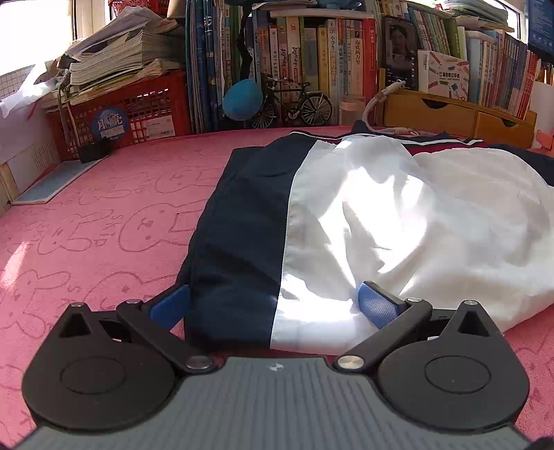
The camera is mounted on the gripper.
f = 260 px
Tell me by how much the pink rabbit-print cloth at (104, 222) is farther from the camera than the surface at (203, 327). [inches] Number only. 4.5
Which object has the greater depth, the navy-and-white jacket at (346, 222) or the surface at (388, 350)? navy-and-white jacket at (346, 222)
Say the depth of the surface at (365, 120). [inches] Number only. 16.9
